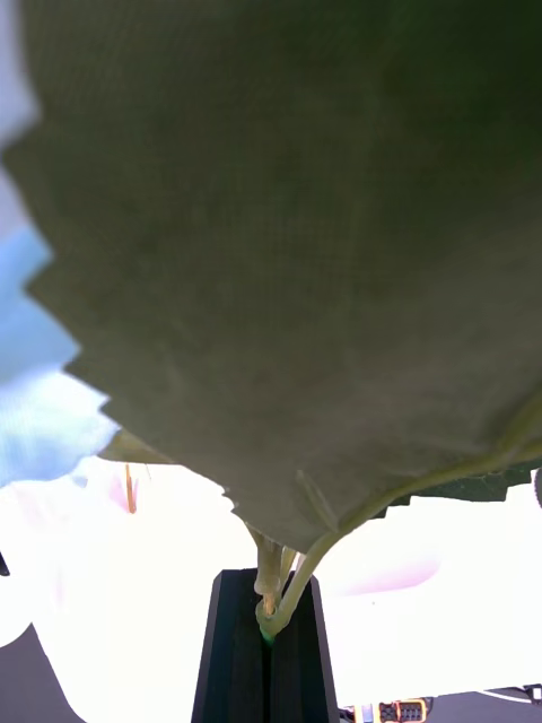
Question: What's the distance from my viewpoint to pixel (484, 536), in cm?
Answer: Maybe 35.6 centimeters.

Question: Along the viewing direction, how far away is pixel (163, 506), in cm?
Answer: Close to 36.4 centimeters.

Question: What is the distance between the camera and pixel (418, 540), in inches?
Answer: That's 14.3 inches.

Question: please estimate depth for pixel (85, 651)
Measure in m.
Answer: Somewhere near 0.430 meters.

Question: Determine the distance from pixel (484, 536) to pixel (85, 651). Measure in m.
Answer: Estimated: 0.390 meters.

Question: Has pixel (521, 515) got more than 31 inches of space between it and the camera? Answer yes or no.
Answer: No.

